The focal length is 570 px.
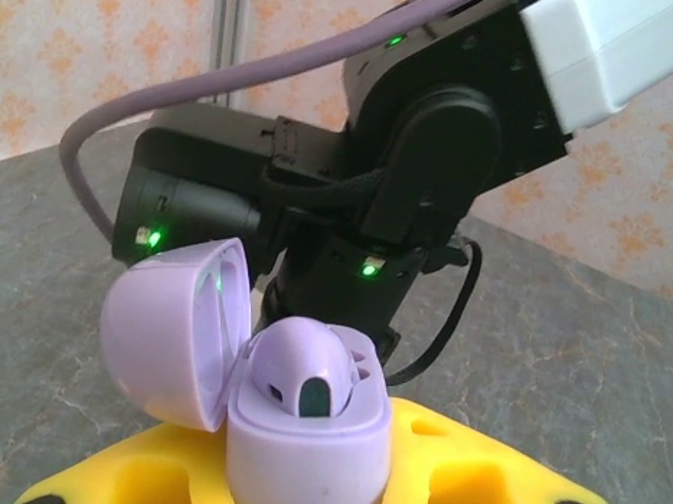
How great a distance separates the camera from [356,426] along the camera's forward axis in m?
0.063

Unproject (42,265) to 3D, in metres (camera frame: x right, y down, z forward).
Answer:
(-0.253, 0.012, 0.473)

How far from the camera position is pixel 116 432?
0.358 metres

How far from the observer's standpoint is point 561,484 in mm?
67

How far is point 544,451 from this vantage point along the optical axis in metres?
0.423

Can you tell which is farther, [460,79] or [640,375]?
[640,375]

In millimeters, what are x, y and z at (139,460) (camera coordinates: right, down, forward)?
(-24, 25, 68)

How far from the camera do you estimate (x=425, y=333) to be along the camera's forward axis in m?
0.507

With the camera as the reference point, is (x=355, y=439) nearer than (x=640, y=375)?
Yes

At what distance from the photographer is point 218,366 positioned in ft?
0.237

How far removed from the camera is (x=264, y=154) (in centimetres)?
20.2

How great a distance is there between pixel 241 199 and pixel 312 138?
41 mm

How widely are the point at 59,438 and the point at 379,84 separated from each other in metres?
0.304

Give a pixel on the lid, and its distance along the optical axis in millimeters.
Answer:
(170, 333), 63 millimeters

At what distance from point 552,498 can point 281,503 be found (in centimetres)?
3.0

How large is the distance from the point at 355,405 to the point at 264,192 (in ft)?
0.483

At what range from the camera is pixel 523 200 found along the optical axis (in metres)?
0.728

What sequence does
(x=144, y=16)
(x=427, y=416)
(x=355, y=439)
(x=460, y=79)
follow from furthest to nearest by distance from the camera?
1. (x=144, y=16)
2. (x=460, y=79)
3. (x=427, y=416)
4. (x=355, y=439)
